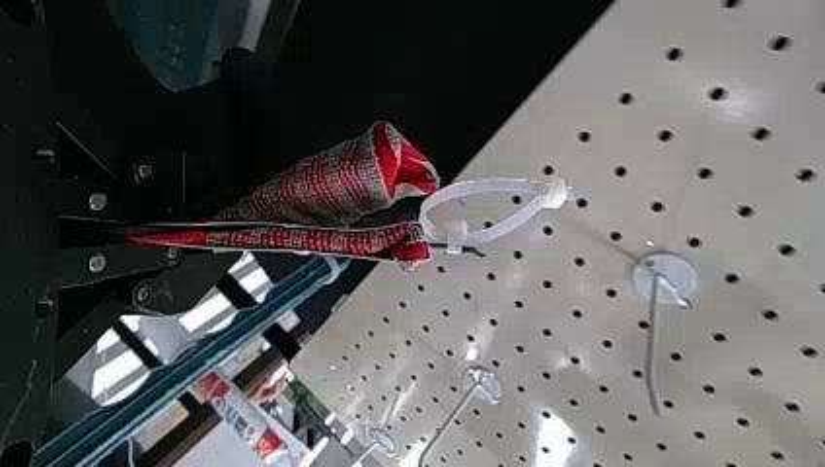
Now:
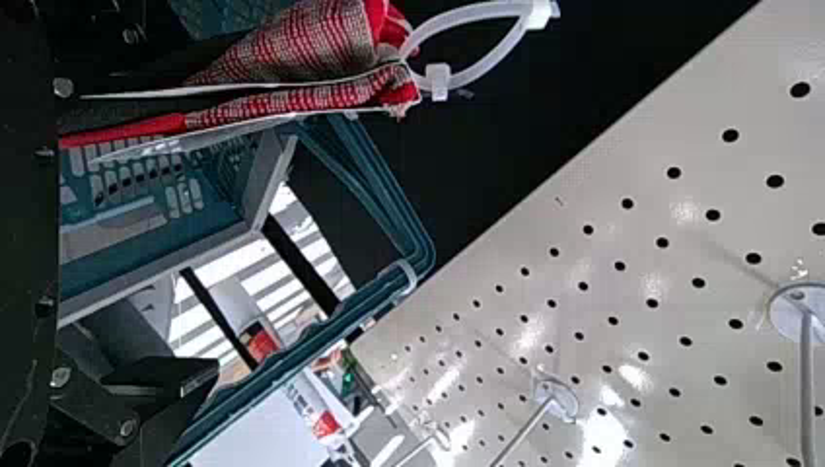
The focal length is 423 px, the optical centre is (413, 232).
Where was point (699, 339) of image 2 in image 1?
[587, 311]
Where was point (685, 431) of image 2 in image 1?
[588, 393]
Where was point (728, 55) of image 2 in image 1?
[573, 73]
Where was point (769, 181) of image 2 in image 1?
[617, 172]
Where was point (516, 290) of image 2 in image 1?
[436, 288]
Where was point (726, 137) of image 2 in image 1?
[582, 138]
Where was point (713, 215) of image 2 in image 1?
[582, 203]
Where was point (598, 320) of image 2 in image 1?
[507, 305]
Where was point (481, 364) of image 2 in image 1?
[414, 362]
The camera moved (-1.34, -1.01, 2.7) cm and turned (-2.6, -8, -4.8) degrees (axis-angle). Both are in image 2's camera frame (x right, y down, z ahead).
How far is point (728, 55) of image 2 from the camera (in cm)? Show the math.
Match in image 1: (573, 73)
Lens distortion: small
Corrected for the turn = (573, 73) rotated by (2.6, 8, 4.8) degrees = (664, 57)
Disparity in x = 664 - 728 = -64 px
Pixels from centre = 664 - 413 = 251 px
Depth = (focal length * move right - pixels from centre * move ahead) / disparity = (423 * (-1.34) - 251 * 2.7) / (-64) = (-566.82 - 677.7) / (-64) = -1244.52 / (-64) = 19.4 cm
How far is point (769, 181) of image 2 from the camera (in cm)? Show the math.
Match in image 1: (617, 172)
Lens distortion: small
Corrected for the turn = (617, 172) rotated by (2.6, 8, 4.8) degrees = (703, 168)
Disparity in x = 703 - 769 = -66 px
Pixels from centre = 703 - 413 = 290 px
Depth = (focal length * move right - pixels from centre * move ahead) / disparity = (423 * (-1.34) - 290 * 2.7) / (-66) = (-566.82 - 783) / (-66) = -1349.82 / (-66) = 20.5 cm
